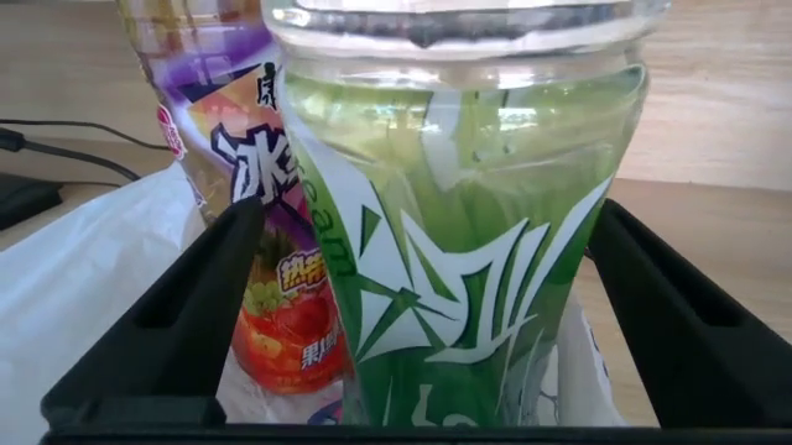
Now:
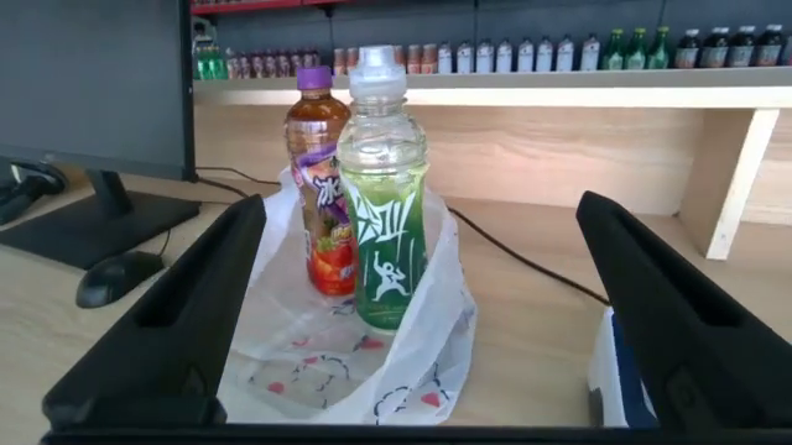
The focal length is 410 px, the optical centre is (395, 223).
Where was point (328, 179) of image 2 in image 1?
[256, 138]
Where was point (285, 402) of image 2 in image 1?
out of view
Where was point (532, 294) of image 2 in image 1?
hidden
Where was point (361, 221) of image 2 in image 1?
[378, 293]
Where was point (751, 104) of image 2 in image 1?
out of view
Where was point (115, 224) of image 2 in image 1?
out of view
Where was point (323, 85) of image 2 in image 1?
out of view
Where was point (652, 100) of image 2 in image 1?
out of view
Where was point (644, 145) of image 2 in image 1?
out of view
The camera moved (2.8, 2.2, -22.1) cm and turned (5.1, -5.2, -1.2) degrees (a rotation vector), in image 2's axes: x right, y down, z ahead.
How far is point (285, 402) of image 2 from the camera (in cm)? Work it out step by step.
Match in image 1: out of view, so can't triangulate
Depth ~ 29.4 cm
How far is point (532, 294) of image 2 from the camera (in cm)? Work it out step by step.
Match in image 1: hidden, so can't triangulate
Depth ~ 39.0 cm
